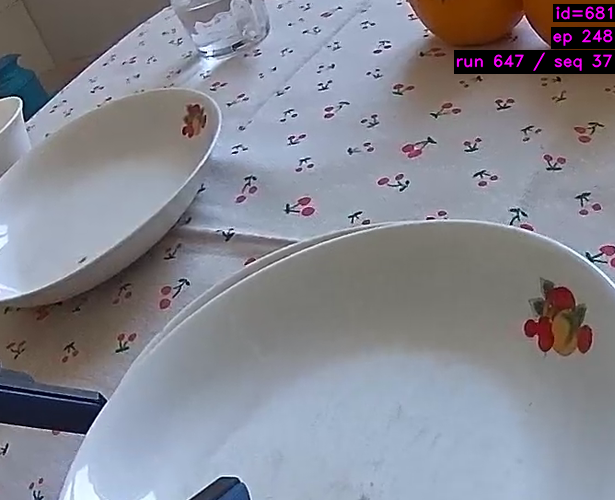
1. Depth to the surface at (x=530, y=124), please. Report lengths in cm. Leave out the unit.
33.4
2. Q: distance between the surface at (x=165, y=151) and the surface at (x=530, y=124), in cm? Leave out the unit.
22.2
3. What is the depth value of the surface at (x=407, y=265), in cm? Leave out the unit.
19.7
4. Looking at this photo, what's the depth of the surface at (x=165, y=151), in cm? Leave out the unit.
42.6
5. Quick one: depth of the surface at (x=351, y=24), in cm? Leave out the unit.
49.4
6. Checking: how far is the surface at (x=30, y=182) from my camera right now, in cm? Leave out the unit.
43.6
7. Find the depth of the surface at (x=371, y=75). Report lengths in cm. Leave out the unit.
42.4
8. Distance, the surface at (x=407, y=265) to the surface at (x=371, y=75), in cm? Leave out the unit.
25.4
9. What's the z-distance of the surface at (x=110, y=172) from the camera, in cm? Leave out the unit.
44.4
